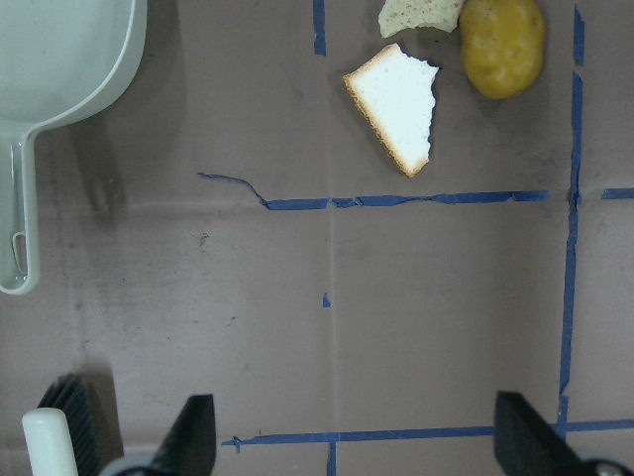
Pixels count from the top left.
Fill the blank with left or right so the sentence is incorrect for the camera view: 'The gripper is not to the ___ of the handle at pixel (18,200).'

right

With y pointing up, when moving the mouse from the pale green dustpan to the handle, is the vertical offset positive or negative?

negative

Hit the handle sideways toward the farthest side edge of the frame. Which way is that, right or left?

right

